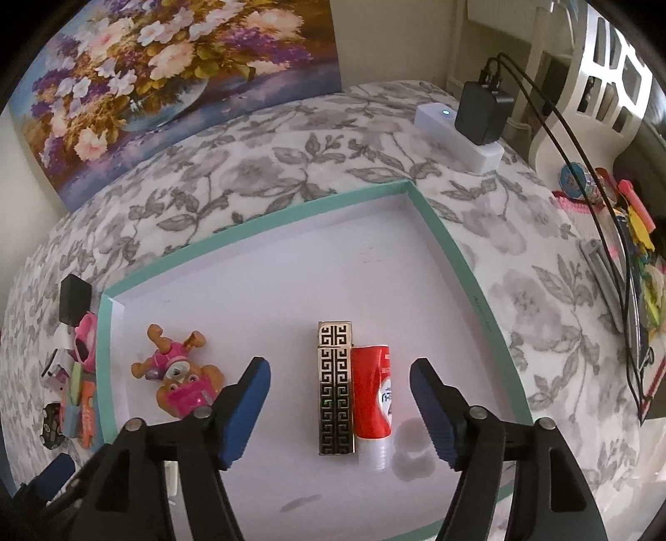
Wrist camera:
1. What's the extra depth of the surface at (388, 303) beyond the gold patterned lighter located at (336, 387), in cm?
3.6 centimeters.
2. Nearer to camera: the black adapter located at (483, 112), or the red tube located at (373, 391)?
Pretty sure it's the red tube.
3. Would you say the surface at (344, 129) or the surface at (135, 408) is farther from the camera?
The surface at (344, 129), I'd say.
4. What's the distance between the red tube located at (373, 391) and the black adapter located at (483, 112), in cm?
~26.6 centimeters
